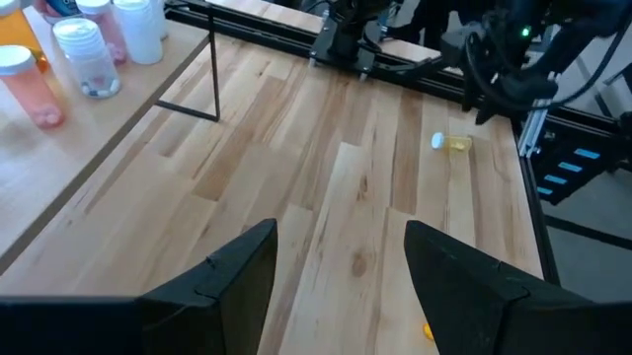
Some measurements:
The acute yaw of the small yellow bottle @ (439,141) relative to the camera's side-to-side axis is 4 deg.
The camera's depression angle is 52 deg.
